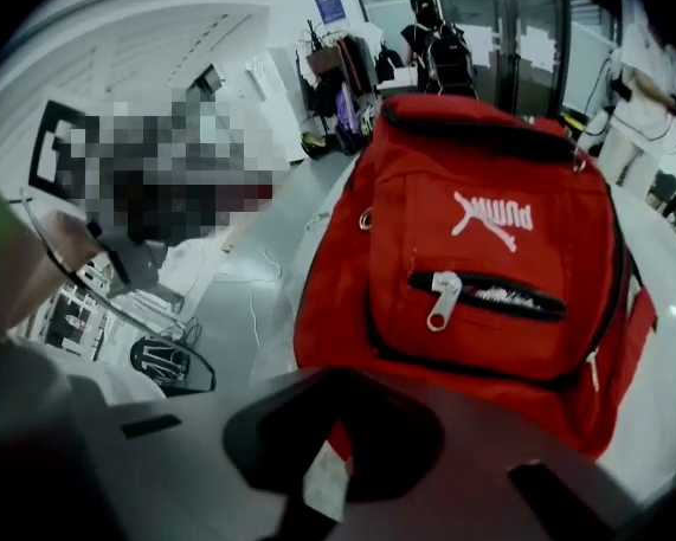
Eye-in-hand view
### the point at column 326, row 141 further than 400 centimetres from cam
No.

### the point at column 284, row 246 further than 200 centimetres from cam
No.

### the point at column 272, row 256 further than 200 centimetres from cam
No.

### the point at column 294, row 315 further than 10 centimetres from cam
Yes.

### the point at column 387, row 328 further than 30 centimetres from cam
No.

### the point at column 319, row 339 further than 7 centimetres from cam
Yes.

